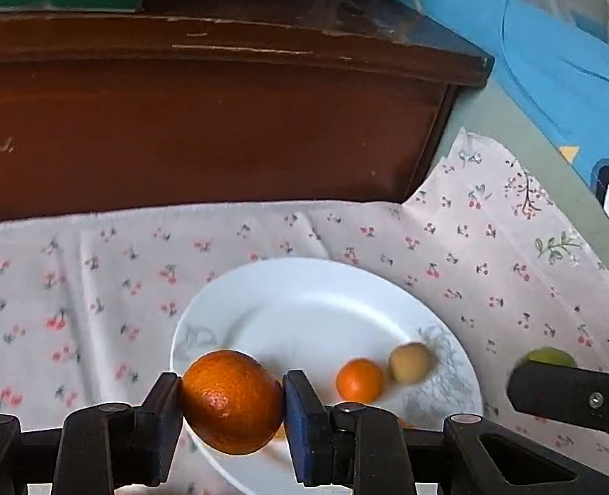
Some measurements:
Q1. So how far away from us is the white plate near 306,305 in this picture? Round it.
A1. 15 inches

Q2. The surface at 399,461 or the surface at 408,336: which one is farther away from the camera?
A2. The surface at 408,336

Q3. What's the range from the camera to the brown wooden cabinet near 164,107? Round it.
A3. 14 inches

Q4. From this vantage point, how far off is the tan round fruit near 410,362? Round it.
A4. 13 inches

Q5. Judging by depth only, is the surface at 541,275 nearer to the viewer than the surface at 467,472? Reply YES or NO.
A5. NO

Q6. Compute the norm of the vector from the brown wooden cabinet near 164,107 to the white plate near 306,305. Round it.
A6. 7 inches

Q7. Could you figure out which of the surface at 238,348 and the surface at 275,239 is farther away?
A7. The surface at 275,239

